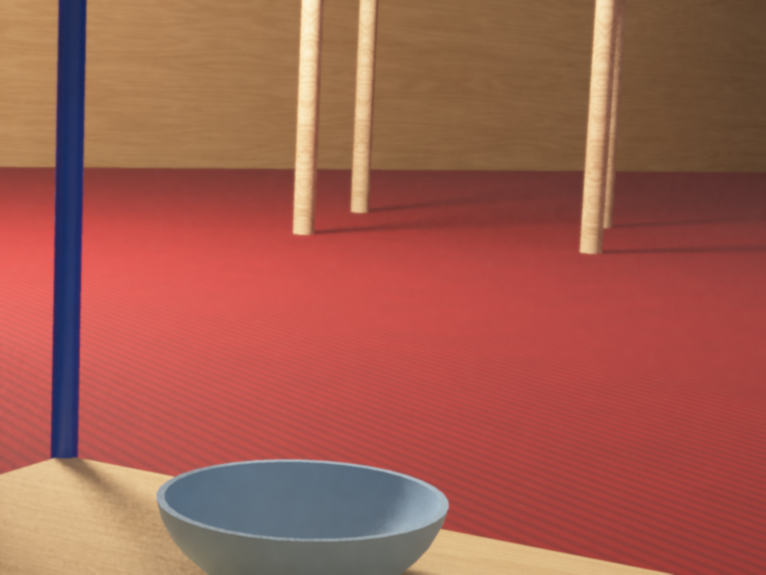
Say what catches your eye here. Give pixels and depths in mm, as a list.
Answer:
- bowl (301, 513): 608 mm

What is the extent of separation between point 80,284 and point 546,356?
1.688ft

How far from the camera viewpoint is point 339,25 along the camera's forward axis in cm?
341.3

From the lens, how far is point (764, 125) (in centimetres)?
426.6

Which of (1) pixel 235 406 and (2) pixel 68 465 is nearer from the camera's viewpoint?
(2) pixel 68 465

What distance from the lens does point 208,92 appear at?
10.655 ft

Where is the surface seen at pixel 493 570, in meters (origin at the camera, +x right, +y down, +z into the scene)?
(0.044, 0.112, 0.591)

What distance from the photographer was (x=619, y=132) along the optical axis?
3950 mm

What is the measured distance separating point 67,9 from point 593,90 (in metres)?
1.264

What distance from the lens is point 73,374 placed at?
72.4cm

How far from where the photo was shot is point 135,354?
1085mm

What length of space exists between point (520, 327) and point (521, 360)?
0.519 feet

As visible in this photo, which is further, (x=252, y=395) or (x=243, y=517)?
(x=252, y=395)

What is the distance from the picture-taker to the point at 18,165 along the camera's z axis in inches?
119.18

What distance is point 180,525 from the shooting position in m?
0.529

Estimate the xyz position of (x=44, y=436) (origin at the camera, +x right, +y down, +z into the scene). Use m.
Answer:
(-0.188, 0.083, 0.831)

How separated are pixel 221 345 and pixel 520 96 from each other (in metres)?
2.698

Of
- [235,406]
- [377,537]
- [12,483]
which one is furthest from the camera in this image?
[235,406]
